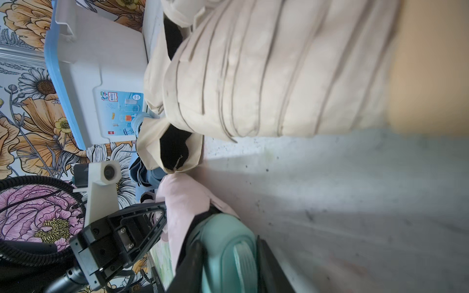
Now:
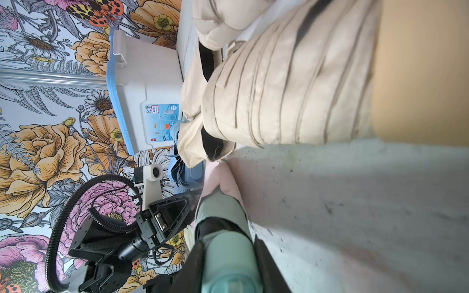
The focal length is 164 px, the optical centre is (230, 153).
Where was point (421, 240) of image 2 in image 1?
[422, 255]
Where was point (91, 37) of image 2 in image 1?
[28, 0]
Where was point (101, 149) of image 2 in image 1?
[41, 141]
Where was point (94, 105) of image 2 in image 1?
[33, 87]
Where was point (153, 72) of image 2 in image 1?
[111, 53]
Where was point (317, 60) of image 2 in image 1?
[316, 13]
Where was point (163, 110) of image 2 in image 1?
[124, 99]
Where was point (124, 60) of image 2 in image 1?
[71, 32]
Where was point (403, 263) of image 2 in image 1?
[397, 282]
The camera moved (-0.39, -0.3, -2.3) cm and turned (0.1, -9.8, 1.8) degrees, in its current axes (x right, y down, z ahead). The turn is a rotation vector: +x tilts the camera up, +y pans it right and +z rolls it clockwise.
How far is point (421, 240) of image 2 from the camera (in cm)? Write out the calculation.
Match in image 1: (422, 255)
Lens distortion: small, but non-square pixels can throw off triangulation
Depth ≈ 6.5 cm
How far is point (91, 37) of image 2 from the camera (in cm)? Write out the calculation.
Match in image 1: (28, 0)
Lens distortion: small, but non-square pixels can throw off triangulation
Depth ≈ 54.8 cm
